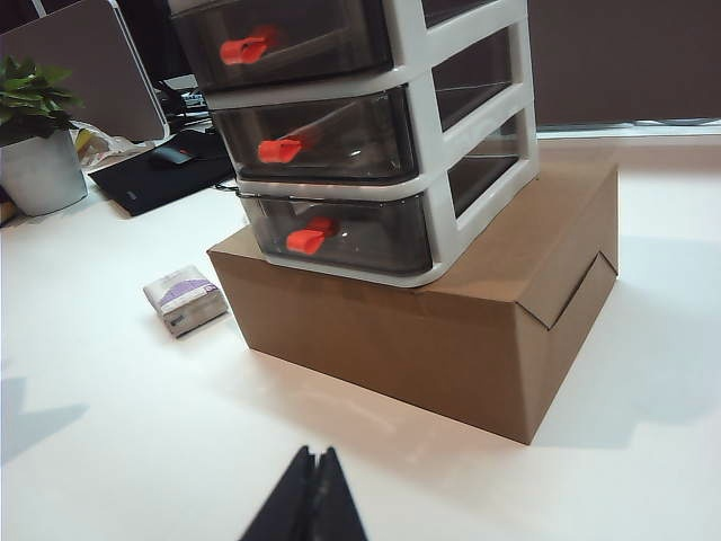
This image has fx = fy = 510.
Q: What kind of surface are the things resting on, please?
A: A white tabletop
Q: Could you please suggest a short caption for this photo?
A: Drawer unit on a cardboard box
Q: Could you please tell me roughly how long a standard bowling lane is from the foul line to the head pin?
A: About 18 metres (60 feet)
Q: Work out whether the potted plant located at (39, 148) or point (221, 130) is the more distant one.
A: potted plant located at (39, 148)
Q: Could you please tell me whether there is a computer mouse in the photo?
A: Yes, there is a dark computer mouse in the background.
